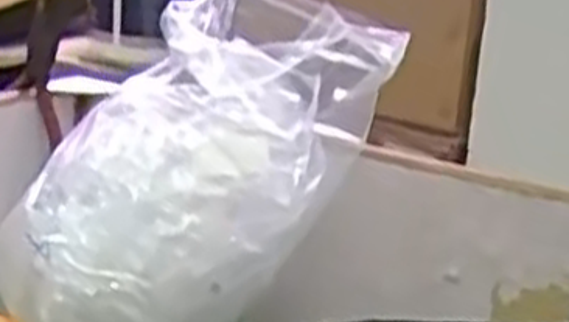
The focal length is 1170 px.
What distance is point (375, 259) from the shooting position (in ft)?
2.26

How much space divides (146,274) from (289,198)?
0.280 feet

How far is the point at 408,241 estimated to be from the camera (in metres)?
0.67

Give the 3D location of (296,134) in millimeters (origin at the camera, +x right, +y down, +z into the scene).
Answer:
(6, -14, 620)

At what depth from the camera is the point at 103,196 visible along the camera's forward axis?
63.0cm

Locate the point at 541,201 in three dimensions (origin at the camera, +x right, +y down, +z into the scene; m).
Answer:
(0.136, 0.021, 0.615)

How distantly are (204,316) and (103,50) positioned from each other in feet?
3.92

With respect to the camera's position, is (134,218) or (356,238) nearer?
(134,218)

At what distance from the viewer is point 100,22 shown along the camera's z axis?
1799 mm

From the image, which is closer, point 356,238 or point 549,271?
point 549,271

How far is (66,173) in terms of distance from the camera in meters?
0.65

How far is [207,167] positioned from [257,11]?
160 mm

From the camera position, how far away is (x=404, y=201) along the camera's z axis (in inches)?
26.18

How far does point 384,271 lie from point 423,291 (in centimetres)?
2.6

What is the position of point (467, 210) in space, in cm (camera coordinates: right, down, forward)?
(10.1, 2.8, 64.7)

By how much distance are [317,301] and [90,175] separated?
0.17 meters

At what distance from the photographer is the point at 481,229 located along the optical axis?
642mm

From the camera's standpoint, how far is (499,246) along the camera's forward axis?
2.088 ft

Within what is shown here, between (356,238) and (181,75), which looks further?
(356,238)

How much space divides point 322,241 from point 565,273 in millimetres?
152

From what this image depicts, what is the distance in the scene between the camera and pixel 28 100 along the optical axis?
29.43 inches
